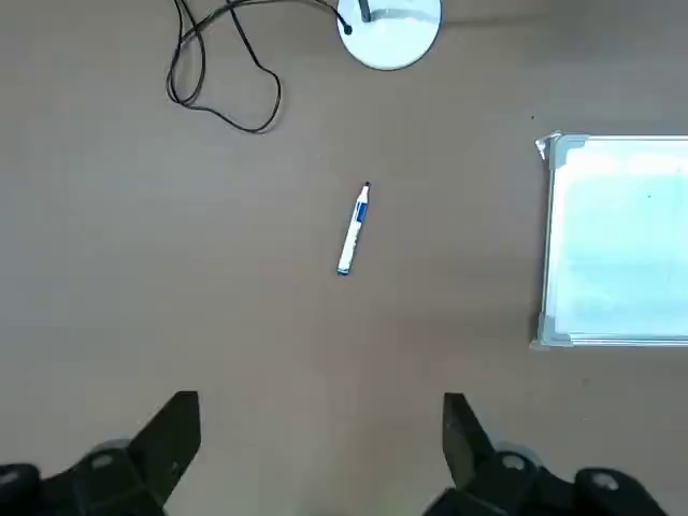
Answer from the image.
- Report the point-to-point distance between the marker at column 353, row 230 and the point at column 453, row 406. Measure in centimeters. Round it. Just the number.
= 48
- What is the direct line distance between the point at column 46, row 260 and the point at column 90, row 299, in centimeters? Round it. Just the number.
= 9
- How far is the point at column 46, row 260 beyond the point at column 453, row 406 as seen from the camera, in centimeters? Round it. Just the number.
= 50
